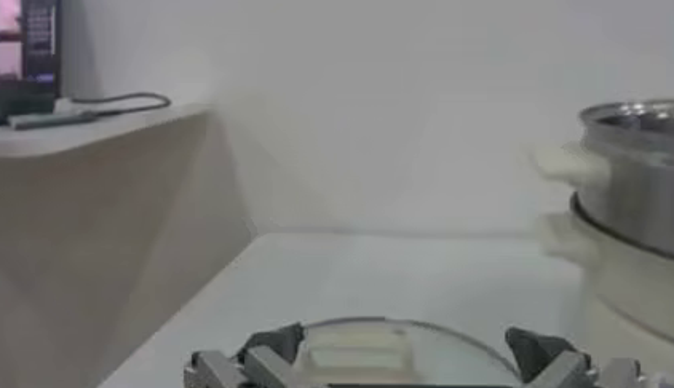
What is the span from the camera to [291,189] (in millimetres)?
826

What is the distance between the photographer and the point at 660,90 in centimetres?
65.3

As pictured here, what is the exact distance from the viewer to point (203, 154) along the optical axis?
852 millimetres

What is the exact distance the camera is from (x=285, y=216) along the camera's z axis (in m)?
0.84

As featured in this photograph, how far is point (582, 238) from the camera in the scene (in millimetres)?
380

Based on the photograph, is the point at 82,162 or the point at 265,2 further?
the point at 82,162

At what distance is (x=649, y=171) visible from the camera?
1.028 ft

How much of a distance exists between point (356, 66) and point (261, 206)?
26.6 cm

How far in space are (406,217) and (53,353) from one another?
73.5cm

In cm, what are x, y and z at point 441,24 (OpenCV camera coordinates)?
(14.4, -23.1, 71.2)

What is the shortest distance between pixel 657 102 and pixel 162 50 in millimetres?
683

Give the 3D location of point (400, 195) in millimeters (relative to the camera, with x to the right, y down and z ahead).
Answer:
(96, 3, 784)

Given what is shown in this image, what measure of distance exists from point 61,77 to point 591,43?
0.76 meters

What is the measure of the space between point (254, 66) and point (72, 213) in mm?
424

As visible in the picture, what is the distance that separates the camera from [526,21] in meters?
0.68

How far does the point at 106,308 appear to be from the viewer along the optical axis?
0.97m

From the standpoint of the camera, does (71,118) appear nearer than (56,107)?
Yes

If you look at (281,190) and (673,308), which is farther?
(281,190)

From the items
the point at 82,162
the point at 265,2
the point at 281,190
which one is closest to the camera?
the point at 265,2

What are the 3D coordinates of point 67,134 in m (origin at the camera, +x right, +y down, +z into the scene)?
(-0.262, -0.057, 0.541)

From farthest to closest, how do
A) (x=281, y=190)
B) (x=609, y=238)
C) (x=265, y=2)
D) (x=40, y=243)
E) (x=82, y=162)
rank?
(x=40, y=243)
(x=82, y=162)
(x=281, y=190)
(x=265, y=2)
(x=609, y=238)

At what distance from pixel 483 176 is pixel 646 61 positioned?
259 mm

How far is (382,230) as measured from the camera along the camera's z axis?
2.605 feet
